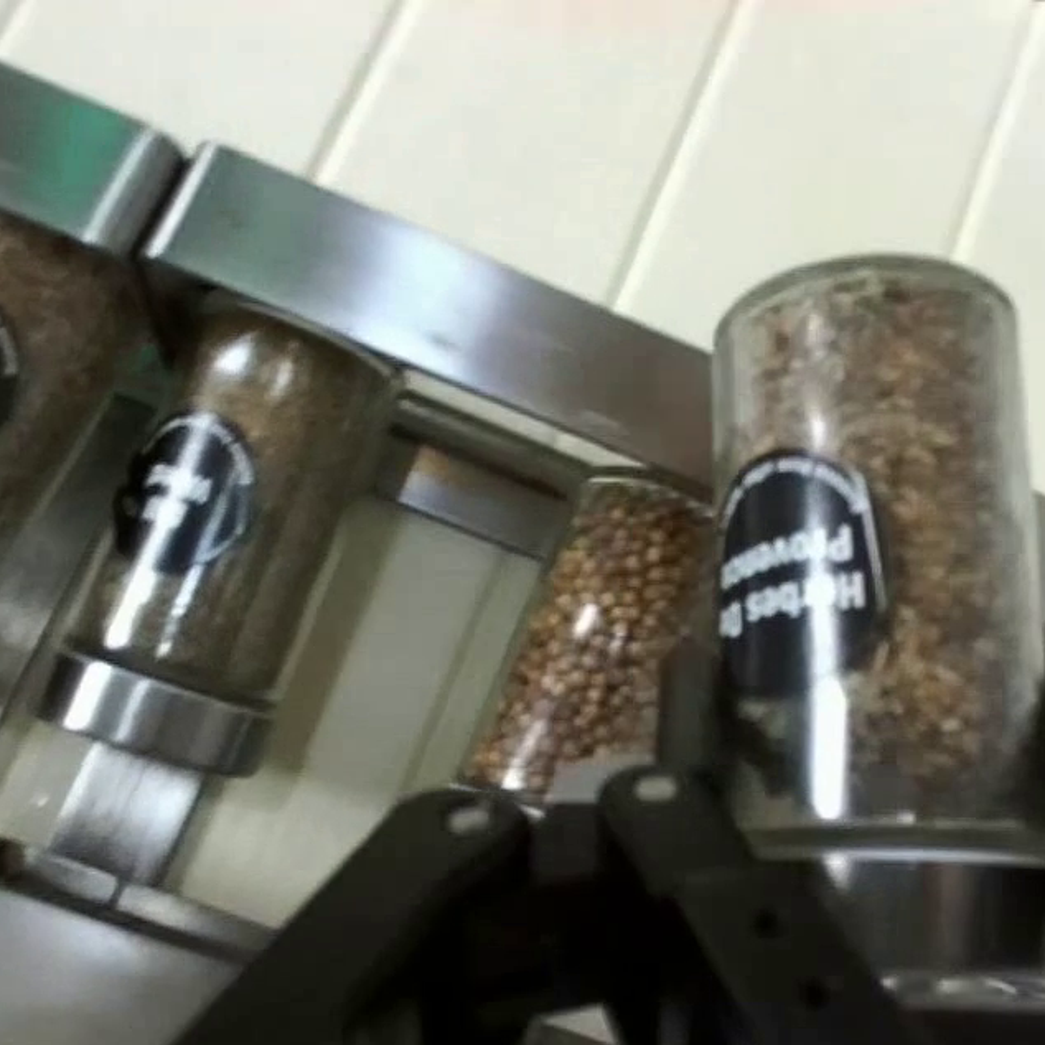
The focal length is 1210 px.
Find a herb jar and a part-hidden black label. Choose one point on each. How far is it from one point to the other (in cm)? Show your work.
Herb jar: pixel (877, 615), depth ≈ 14.2 cm
Part-hidden black label: pixel (798, 604), depth ≈ 14.4 cm
Difference in the image plane ≈ 0.9 cm
Depth difference = 14.4 - 14.2 = 0.2 cm
Straight-line distance = √(difference in the image plane² + depth difference²) = √(0.9² + 0.2²) = 0.9 cm
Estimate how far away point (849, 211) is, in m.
0.34
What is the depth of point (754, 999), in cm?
8.7
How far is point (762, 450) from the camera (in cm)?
15.2
